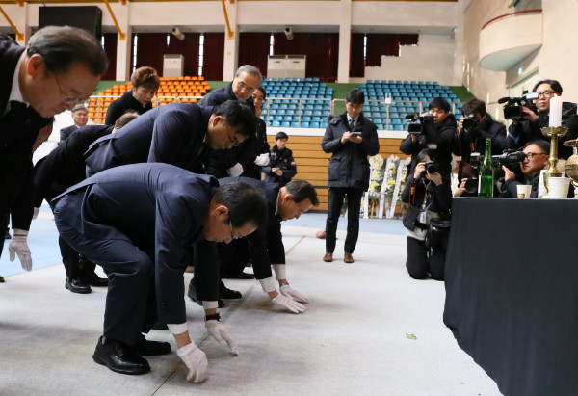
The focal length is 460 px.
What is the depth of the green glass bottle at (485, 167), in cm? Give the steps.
Opposite edges: (487, 138), (486, 197)
Real span ≈ 28.7 cm
Span in pixels = sqrt((487 - 486)^2 + (197 - 138)^2) = 59 px
Depth = focal length * real span / span in pixels = 460 * 28.7 / 59 = 223.8 cm
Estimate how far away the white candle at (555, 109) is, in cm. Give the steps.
Opposite edges: (556, 95), (555, 127)
Real span ≈ 11.1 cm
Span in pixels = sqrt((556 - 555)^2 + (127 - 95)^2) = 32 px
Depth = focal length * real span / span in pixels = 460 * 11.1 / 32 = 159.6 cm
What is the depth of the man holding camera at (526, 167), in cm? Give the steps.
Opposite edges: (535, 139), (535, 197)
Real span ≈ 30.3 cm
Span in pixels = 197 - 139 = 58 px
Depth = focal length * real span / span in pixels = 460 * 30.3 / 58 = 240.3 cm
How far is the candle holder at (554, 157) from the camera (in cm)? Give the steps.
Opposite edges: (548, 126), (549, 196)
Real span ≈ 24.3 cm
Span in pixels = sqrt((549 - 548)^2 + (196 - 126)^2) = 70 px
Depth = focal length * real span / span in pixels = 460 * 24.3 / 70 = 159.7 cm
